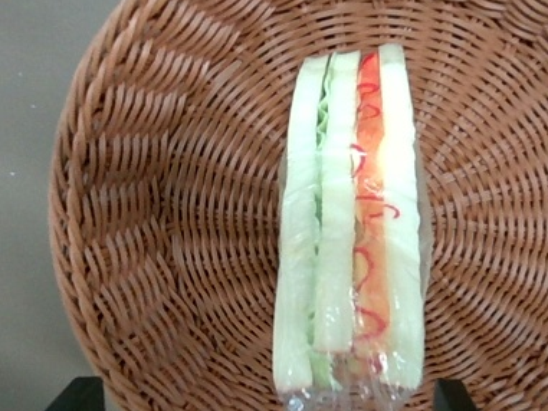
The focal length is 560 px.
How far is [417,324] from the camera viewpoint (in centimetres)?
17.8

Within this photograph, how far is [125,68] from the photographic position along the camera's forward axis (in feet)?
0.801

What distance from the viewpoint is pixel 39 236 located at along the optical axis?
1.036 feet

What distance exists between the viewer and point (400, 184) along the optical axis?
20.3 cm

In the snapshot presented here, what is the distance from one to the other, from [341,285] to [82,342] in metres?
0.143

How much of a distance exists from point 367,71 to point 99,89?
113mm

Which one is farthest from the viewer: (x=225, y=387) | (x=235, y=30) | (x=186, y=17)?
(x=225, y=387)

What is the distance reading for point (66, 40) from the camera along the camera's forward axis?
295mm

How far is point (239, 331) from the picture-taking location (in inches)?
11.75

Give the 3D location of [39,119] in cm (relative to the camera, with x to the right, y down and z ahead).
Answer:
(-12.3, -4.5, 30.4)

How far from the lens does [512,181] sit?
0.263m

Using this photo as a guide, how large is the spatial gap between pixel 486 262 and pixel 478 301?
2.1cm

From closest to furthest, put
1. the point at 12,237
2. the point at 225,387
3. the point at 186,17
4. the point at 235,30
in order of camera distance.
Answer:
the point at 186,17 < the point at 235,30 < the point at 225,387 < the point at 12,237

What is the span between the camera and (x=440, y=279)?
0.281 m

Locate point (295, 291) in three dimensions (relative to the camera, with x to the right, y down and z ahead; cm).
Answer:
(0.7, 2.9, 18.6)

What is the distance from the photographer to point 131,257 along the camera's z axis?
28.2cm

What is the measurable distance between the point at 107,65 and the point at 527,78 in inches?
7.51

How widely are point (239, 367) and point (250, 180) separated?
0.102 m

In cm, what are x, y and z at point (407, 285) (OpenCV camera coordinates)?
(4.5, 2.7, 18.3)

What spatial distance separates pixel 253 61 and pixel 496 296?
170mm

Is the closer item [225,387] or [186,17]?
[186,17]
